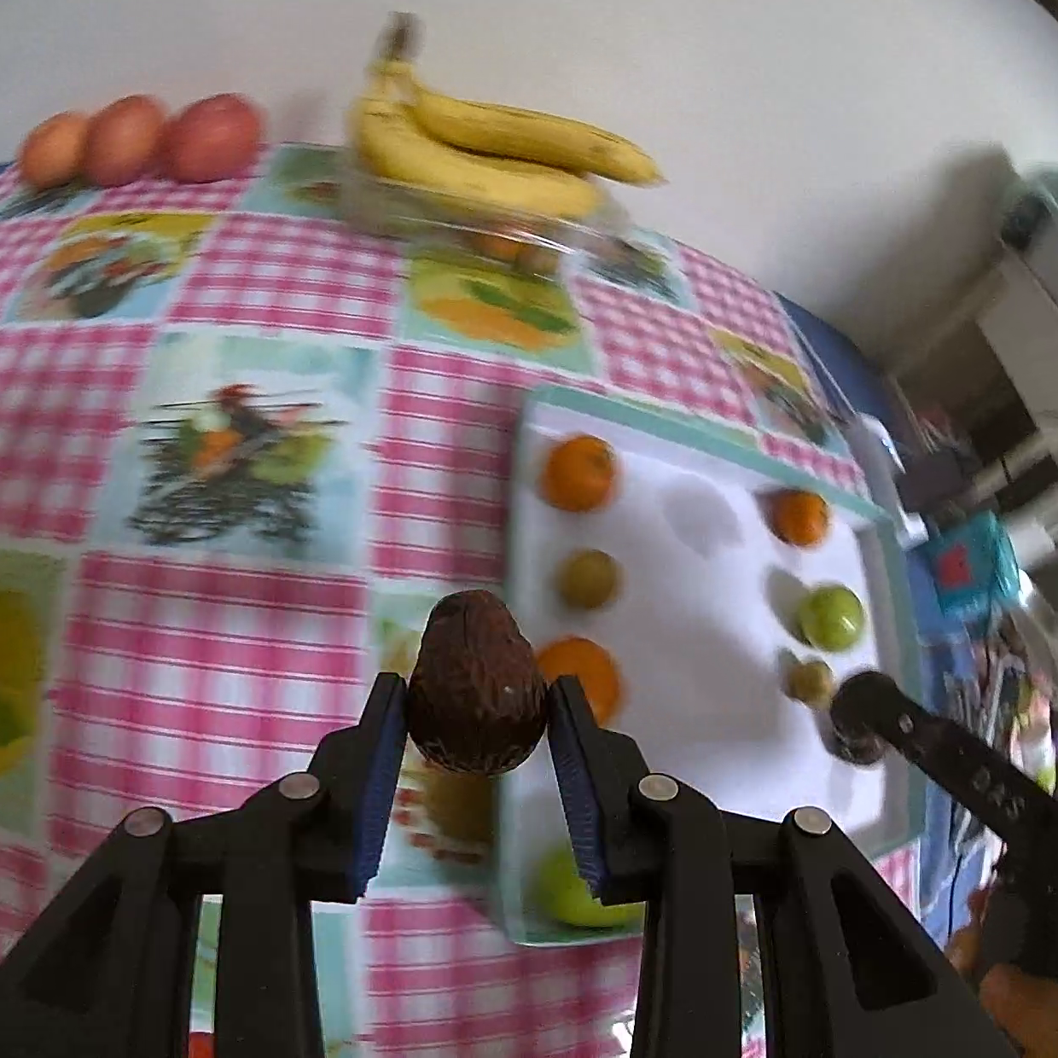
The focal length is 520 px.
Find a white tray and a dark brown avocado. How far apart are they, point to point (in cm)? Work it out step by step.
White tray: pixel (702, 769), depth ≈ 20.8 cm
Dark brown avocado: pixel (476, 696), depth ≈ 10.7 cm
Difference across the image ≈ 12.6 cm
Depth difference = 20.8 - 10.7 = 10.1 cm
Distance = √(difference across the image² + depth difference²) = √(12.6² + 10.1²) = 16.1 cm
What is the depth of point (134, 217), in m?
0.25
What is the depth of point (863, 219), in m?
0.35
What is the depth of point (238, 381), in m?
0.22
